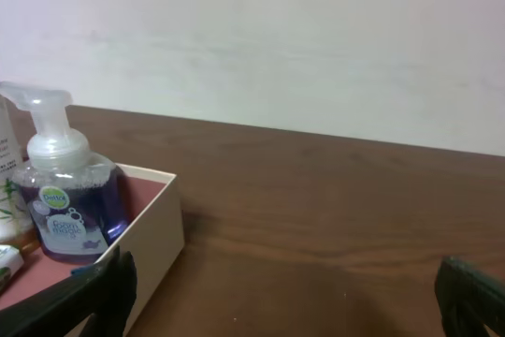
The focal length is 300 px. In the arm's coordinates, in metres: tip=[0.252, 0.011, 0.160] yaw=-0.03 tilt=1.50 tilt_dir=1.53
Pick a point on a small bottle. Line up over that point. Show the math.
Small bottle: pixel (66, 179)
Where the gripper would land: below the picture
Error right in the picture ~ -0.173 m
Error up in the picture ~ 0.140 m
Picture right, in the arm's axes = (cos(yaw), sin(yaw)) = (cos(-0.03), sin(-0.03)) = (1.000, -0.030)
Picture up, in the arm's axes = (-sin(yaw), cos(yaw)) = (0.030, 1.000)
Move = error right * picture right + error up * picture up = -0.173 * (1.000, -0.030) + 0.140 * (0.030, 1.000) = (-0.169, 0.145) m
New position = tip + move = (0.252, 0.011) + (-0.169, 0.145) = (0.083, 0.156) m
Distance to move = sqrt((-0.169)**2 + 0.145**2) = 0.223 m
Lined up to begin with (within 0.02 m)? 0.223 >= 0.02, so no
